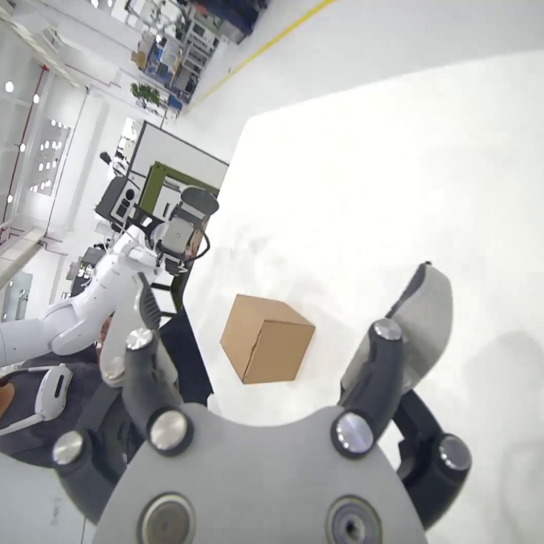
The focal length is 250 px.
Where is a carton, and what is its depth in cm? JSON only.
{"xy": [267, 346], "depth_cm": 29.3}
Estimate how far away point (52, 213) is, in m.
5.627
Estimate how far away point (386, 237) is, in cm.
26.7
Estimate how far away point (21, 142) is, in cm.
522.8
